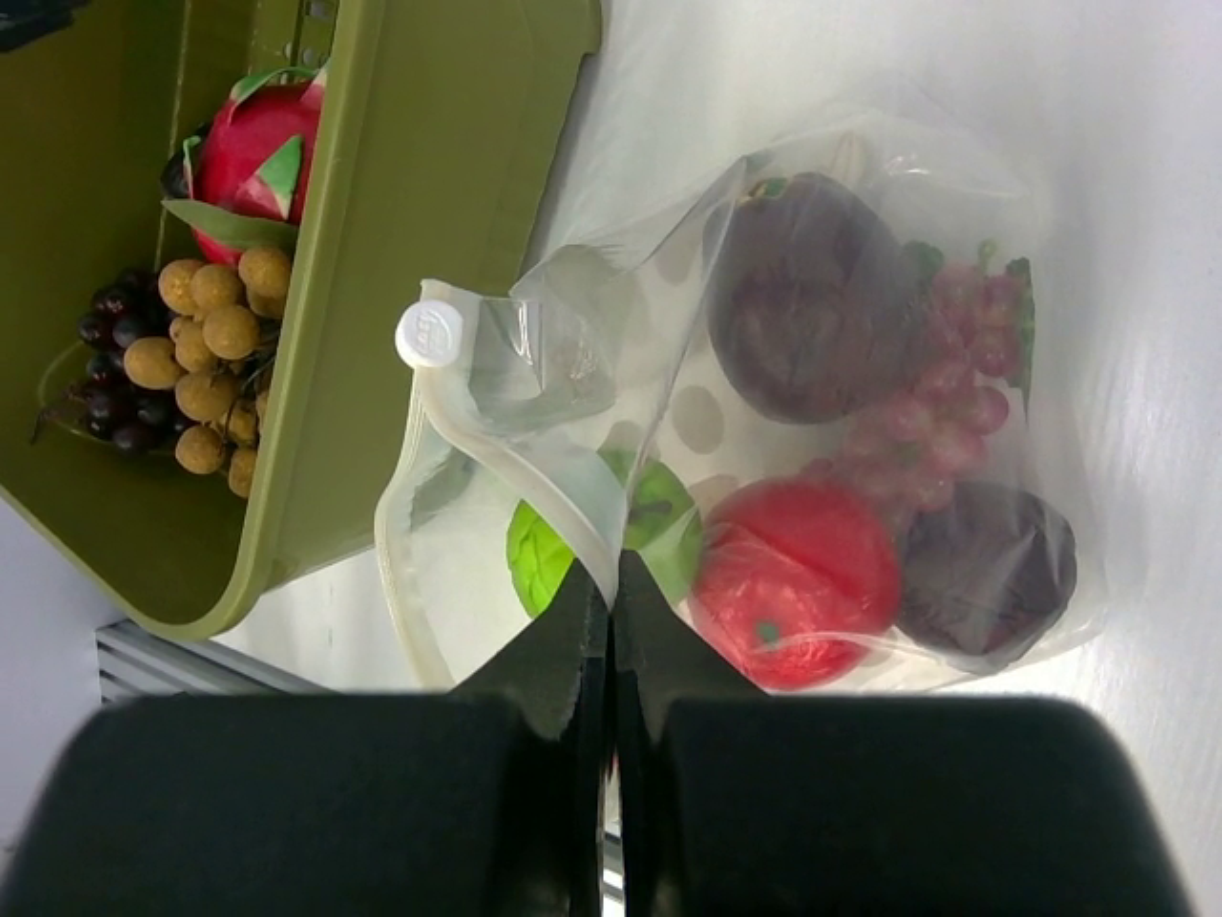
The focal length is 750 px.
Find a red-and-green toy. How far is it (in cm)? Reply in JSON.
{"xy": [235, 182], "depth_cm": 35.0}
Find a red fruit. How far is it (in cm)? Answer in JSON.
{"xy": [799, 568], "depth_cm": 23.3}
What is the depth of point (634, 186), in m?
0.370
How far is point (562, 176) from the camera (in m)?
0.388
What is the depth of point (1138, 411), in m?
0.285
